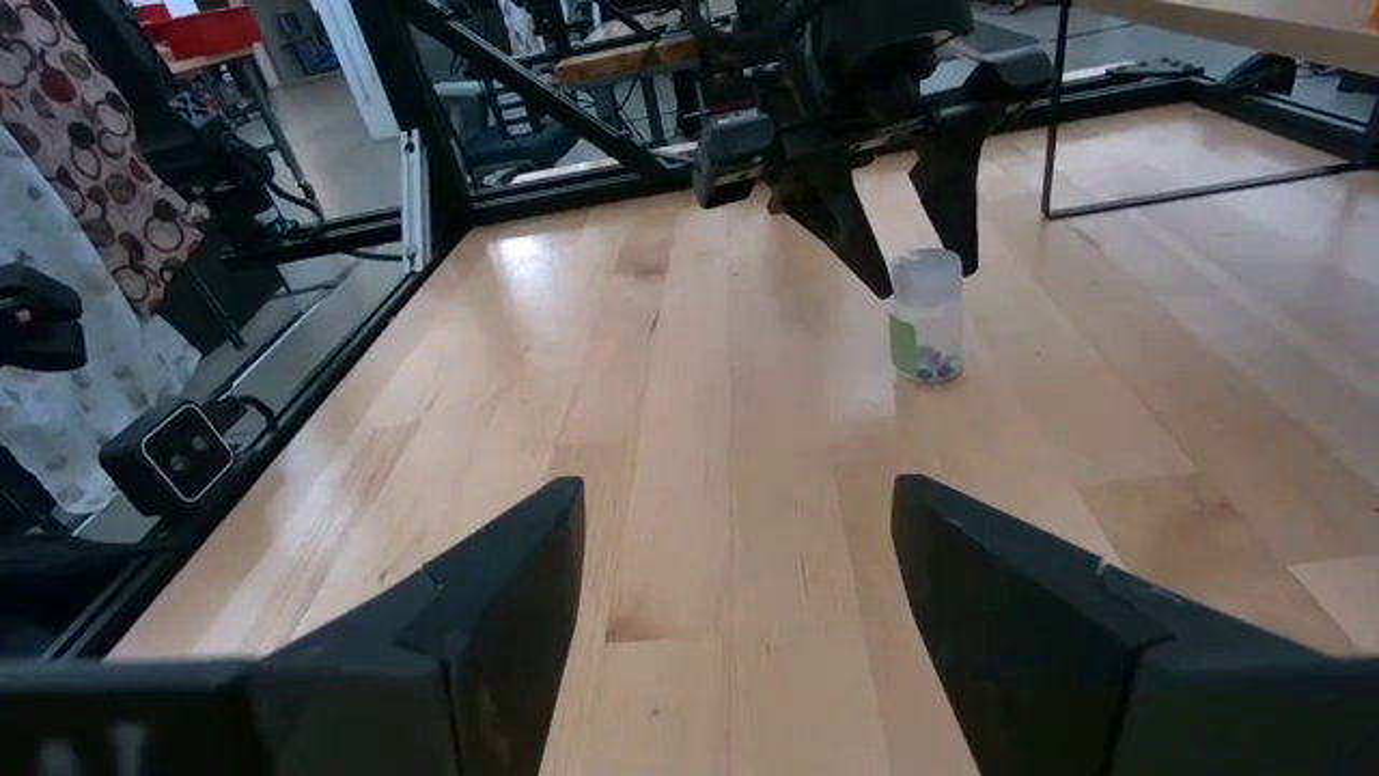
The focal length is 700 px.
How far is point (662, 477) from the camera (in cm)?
33.4
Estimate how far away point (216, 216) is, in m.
0.751
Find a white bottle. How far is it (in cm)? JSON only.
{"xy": [927, 270], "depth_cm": 32.8}
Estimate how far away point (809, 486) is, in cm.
31.0
